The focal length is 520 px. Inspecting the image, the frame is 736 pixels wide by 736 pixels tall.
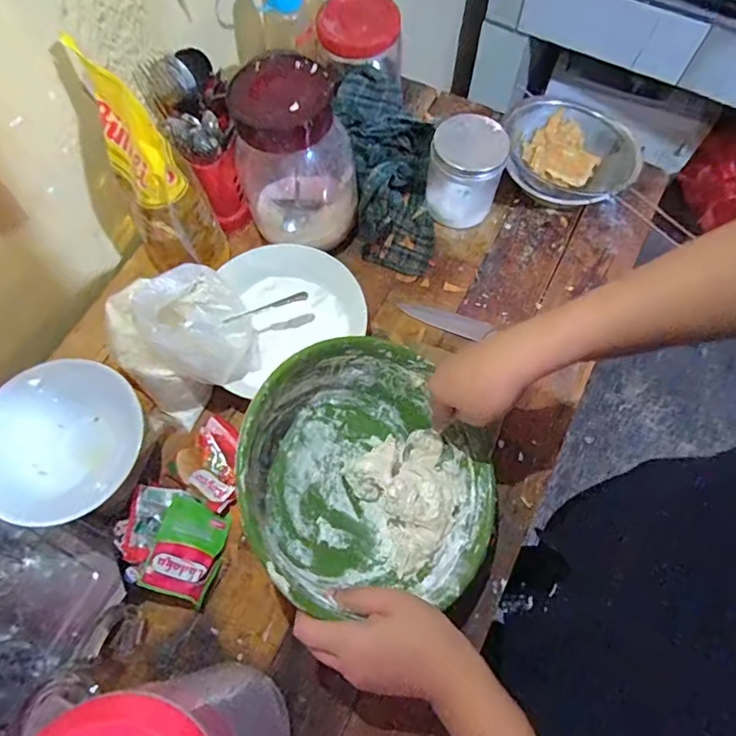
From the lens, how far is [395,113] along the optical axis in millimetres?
665

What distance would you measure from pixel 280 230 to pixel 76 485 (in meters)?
0.36

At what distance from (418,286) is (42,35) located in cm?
45.5

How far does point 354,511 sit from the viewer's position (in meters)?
0.50

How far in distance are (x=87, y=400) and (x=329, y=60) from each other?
49.5cm

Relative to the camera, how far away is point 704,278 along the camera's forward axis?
0.33 metres

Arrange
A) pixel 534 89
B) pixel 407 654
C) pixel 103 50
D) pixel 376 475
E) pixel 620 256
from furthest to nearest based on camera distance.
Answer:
pixel 534 89
pixel 620 256
pixel 103 50
pixel 376 475
pixel 407 654

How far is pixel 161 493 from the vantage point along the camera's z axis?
0.54 m

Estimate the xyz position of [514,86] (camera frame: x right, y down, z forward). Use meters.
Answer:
(0.424, -0.814, 1.489)

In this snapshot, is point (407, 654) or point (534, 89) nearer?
point (407, 654)

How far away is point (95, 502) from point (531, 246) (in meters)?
0.57

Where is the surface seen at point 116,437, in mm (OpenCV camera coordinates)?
(-246, 68, 503)

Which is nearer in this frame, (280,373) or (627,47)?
(280,373)

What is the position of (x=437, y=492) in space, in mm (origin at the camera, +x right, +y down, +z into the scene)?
(67, 118, 492)

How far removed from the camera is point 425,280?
0.65 meters

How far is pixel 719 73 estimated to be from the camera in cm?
117.9

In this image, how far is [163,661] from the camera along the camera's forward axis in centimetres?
49.4

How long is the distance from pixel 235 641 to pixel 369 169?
1.807 ft

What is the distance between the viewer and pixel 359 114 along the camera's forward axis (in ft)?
2.14

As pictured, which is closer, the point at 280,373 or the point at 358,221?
the point at 280,373

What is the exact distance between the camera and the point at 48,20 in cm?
48.3

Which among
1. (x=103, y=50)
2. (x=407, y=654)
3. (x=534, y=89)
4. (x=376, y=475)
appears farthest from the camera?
(x=534, y=89)

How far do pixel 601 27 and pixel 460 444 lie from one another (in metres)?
1.22
